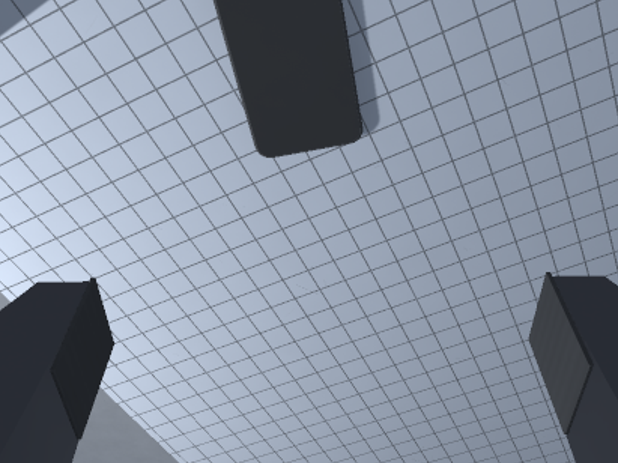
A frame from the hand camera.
The 3D distance between the spot at (305, 402) and the phone near (289, 60) comes to 31.8 cm.
The spot at (87, 430) is more remote from the camera than the spot at (23, 95) by 162.8 cm.
The distance from the camera to the phone near (289, 60) is 37.1 cm.
From the viewpoint of this photo, the spot at (305, 402) is 56.4 cm away.
